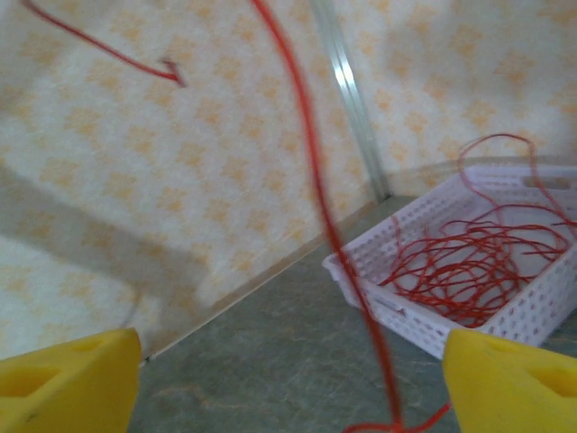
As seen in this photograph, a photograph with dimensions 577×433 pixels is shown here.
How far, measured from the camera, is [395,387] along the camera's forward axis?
37.2 centimetres

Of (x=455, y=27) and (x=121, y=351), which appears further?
(x=455, y=27)

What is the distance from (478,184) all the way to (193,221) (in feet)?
1.756

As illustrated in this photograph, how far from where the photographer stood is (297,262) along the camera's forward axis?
728 millimetres

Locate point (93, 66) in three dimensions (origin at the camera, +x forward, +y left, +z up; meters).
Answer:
(0.594, 0.338, 0.250)

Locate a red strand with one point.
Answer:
(310,152)

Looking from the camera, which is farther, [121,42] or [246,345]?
[121,42]

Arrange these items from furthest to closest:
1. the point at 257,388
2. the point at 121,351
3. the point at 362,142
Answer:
1. the point at 362,142
2. the point at 257,388
3. the point at 121,351

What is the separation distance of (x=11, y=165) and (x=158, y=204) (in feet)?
0.759

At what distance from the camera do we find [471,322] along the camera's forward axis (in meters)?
0.401

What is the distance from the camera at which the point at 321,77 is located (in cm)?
80.5

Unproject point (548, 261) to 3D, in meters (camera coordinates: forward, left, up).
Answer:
(0.444, -0.326, -0.061)

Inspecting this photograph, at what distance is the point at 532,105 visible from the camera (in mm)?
536

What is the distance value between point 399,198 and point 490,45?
363 mm

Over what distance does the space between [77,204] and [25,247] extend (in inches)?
4.08

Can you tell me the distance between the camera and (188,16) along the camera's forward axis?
0.658m

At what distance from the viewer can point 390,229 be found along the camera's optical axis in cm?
55.3

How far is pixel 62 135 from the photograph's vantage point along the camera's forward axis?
1.916 feet
